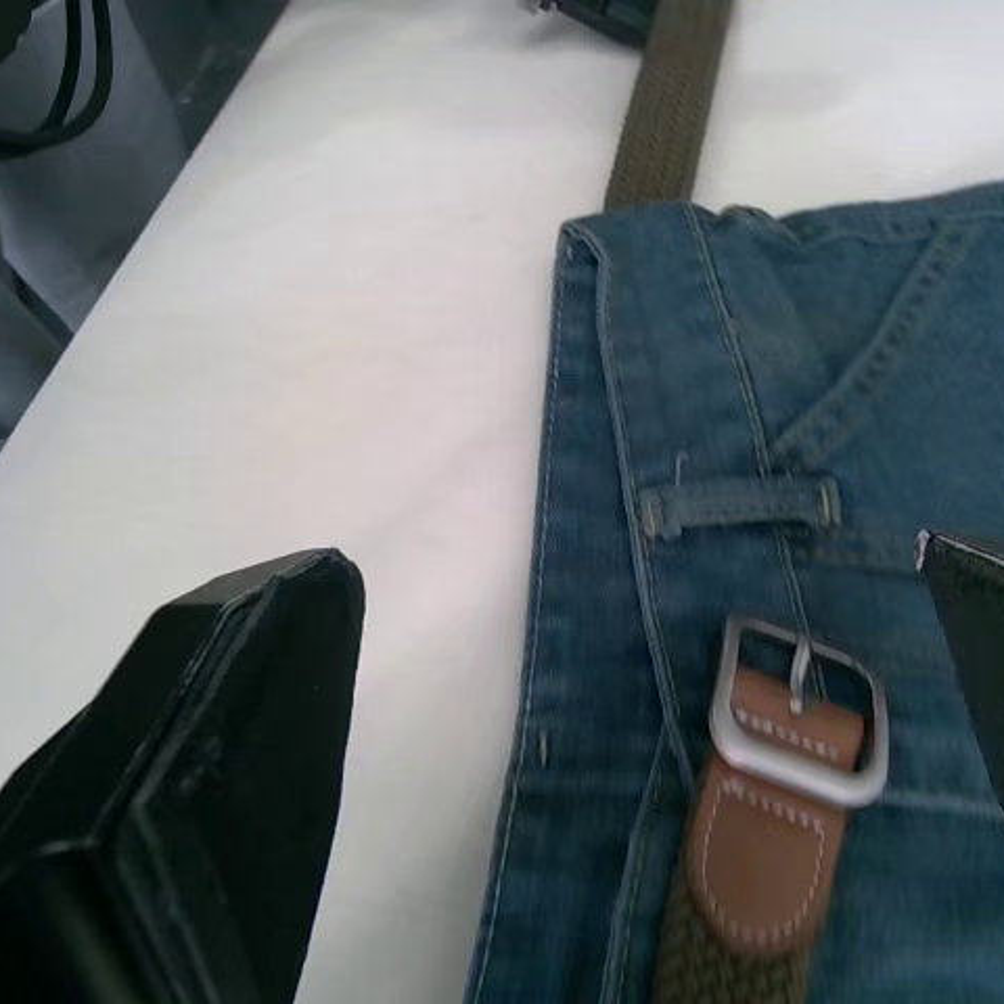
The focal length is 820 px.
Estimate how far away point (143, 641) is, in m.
0.069
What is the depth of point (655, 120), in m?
0.258
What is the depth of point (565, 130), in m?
0.274
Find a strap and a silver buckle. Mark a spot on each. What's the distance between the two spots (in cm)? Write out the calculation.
Strap: pixel (682, 57), depth ≈ 27.4 cm
Silver buckle: pixel (756, 758), depth ≈ 12.9 cm
Difference in the image plane ≈ 19.0 cm
Depth difference = 27.4 - 12.9 = 14.5 cm
Total distance = √(difference in the image plane² + depth difference²) = √(19.0² + 14.5²) = 23.9 cm
